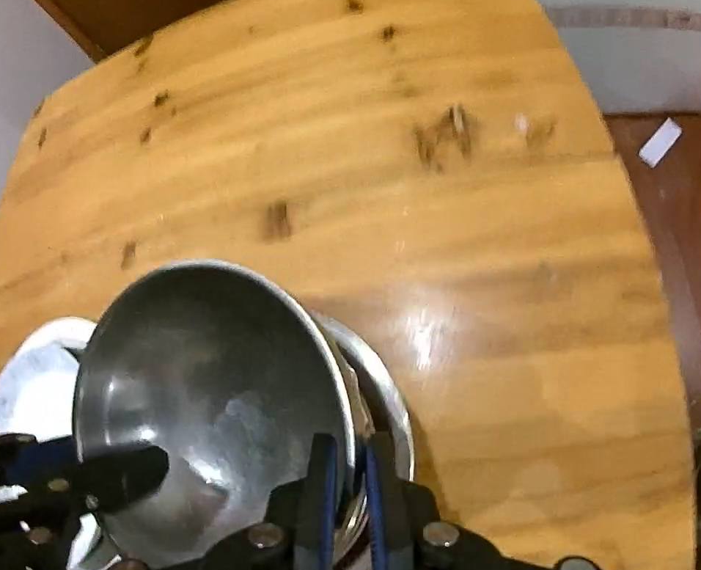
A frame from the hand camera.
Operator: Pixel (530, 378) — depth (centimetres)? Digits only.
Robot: 22.3
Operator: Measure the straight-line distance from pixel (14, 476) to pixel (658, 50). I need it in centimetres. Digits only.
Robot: 121.8
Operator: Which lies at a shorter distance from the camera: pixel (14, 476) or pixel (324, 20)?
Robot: pixel (14, 476)
